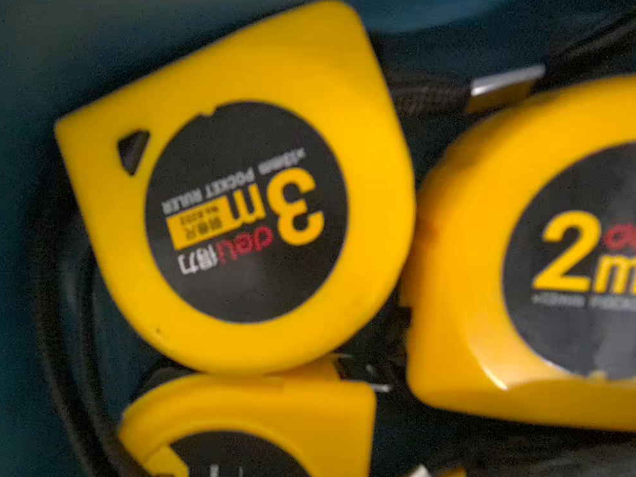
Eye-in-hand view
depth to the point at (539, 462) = 3.1 inches
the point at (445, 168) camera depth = 3.3 inches
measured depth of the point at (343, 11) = 2.7 inches
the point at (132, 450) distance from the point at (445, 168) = 2.8 inches
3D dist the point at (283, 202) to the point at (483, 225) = 1.2 inches
